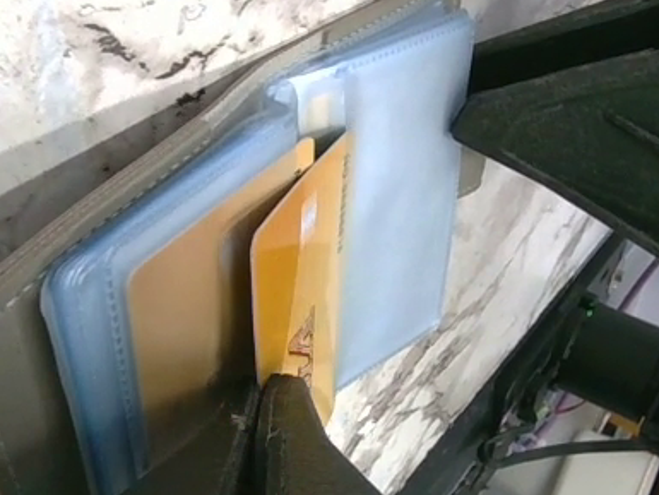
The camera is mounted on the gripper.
Question: dist the surface at (647,394) to the surface at (23,197) (cm)? Just the number.
Answer: 42.1

Question: Let me check the distance from the surface at (355,312) to the surface at (505,387). Report lengths in cm. Just the number.
Answer: 25.0

Question: How far away does the surface at (7,357) sit from the point where this was shot (cm)? Just the number.
Answer: 9.4

